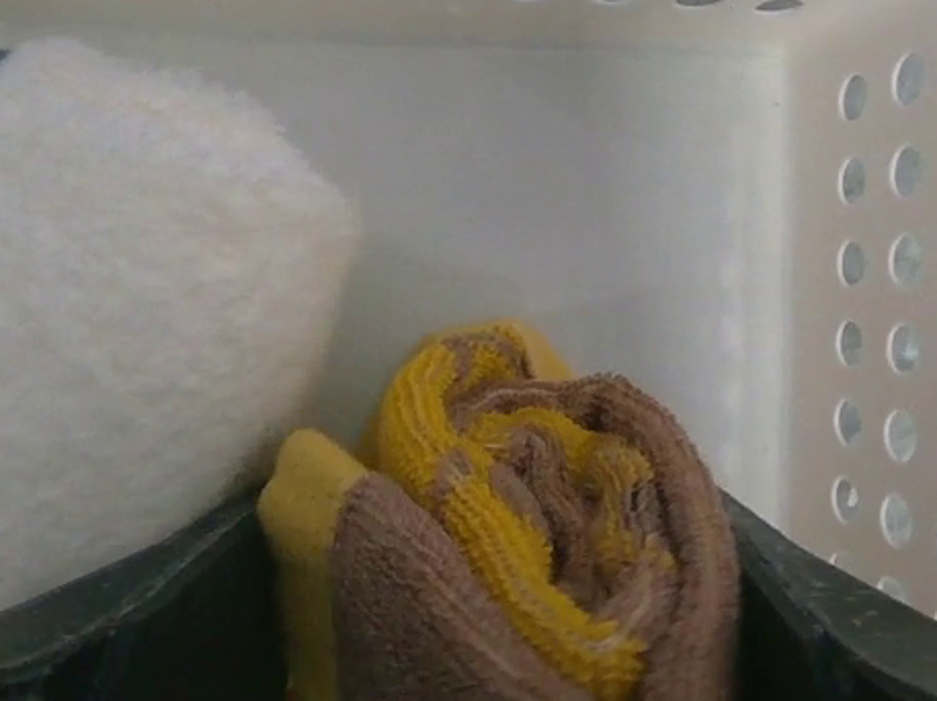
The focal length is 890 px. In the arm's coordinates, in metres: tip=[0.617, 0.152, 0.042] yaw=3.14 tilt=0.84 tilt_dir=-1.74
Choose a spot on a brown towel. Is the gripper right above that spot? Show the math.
Brown towel: at (511, 570)
Spot straight below the gripper: (494, 490)
Offset right in the picture ≈ -0.005 m
Offset up in the picture ≈ 0.002 m
Picture right, in the arm's axes = (cos(yaw), sin(yaw)) = (cos(3.14), sin(3.14)) = (-1.000, 0.002)
Picture up, in the arm's axes = (-sin(yaw), cos(yaw)) = (-0.002, -1.000)
Move = offset right * picture right + offset up * picture up = -0.005 * (-1.000, 0.002) + 0.002 * (-0.002, -1.000) = (0.005, -0.002) m
Target = tip + move = (0.617, 0.152) + (0.005, -0.002) = (0.622, 0.150) m
Distance to move = sqrt(0.005^2 + (-0.002)^2) = 0.005 m
Lined up (within 0.02 m)? 0.005 < 0.02, so yes
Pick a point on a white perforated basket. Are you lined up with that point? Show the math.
White perforated basket: at (759, 130)
Spot straight below the gripper: (494, 490)
Offset right in the picture ≈ 0.056 m
Offset up in the picture ≈ 0.068 m
Picture right, in the arm's axes = (cos(yaw), sin(yaw)) = (cos(3.14), sin(3.14)) = (-1.000, 0.002)
Picture up, in the arm's axes = (-sin(yaw), cos(yaw)) = (-0.002, -1.000)
Move = offset right * picture right + offset up * picture up = 0.056 * (-1.000, 0.002) + 0.068 * (-0.002, -1.000) = (-0.056, -0.068) m
Target = tip + move = (0.617, 0.152) + (-0.056, -0.068) = (0.561, 0.084) m
Distance to move = sqrt((-0.056)^2 + (-0.068)^2) = 0.088 m
Lined up (within 0.02 m)? 0.088 >= 0.02, so no
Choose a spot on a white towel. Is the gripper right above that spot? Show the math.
White towel: at (5, 267)
Spot straight below the gripper: (494, 490)
Offset right in the picture ≈ -0.059 m
Offset up in the picture ≈ 0.034 m
Picture right, in the arm's axes = (cos(yaw), sin(yaw)) = (cos(3.14), sin(3.14)) = (-1.000, 0.002)
Picture up, in the arm's axes = (-sin(yaw), cos(yaw)) = (-0.002, -1.000)
Move = offset right * picture right + offset up * picture up = -0.059 * (-1.000, 0.002) + 0.034 * (-0.002, -1.000) = (0.059, -0.034) m
Target = tip + move = (0.617, 0.152) + (0.059, -0.034) = (0.676, 0.118) m
Distance to move = sqrt(0.059^2 + (-0.034)^2) = 0.068 m
Lined up (within 0.02 m)? 0.068 >= 0.02, so no
